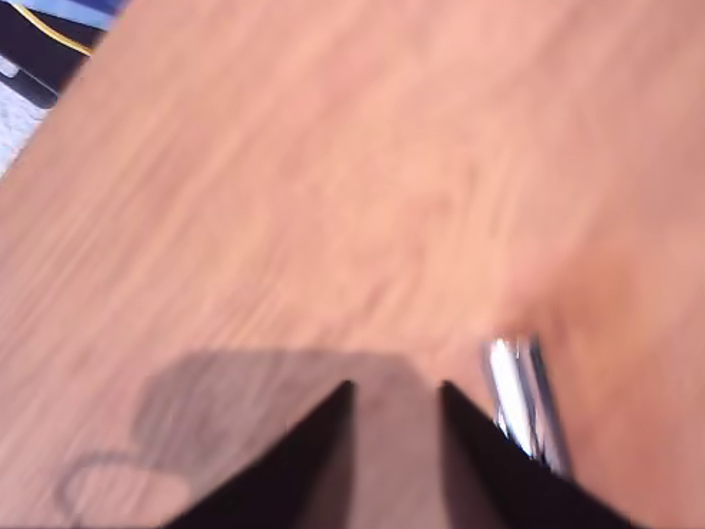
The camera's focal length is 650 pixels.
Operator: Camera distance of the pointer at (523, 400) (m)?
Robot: approx. 0.196 m
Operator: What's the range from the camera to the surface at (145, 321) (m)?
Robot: approx. 0.191 m
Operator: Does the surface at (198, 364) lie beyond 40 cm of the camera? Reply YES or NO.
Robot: NO
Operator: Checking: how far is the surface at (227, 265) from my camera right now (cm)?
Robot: approx. 18.9 cm
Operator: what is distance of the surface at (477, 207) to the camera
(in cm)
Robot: approx. 18.9 cm
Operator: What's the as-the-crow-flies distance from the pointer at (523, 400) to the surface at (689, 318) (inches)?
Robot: approx. 2.3 in
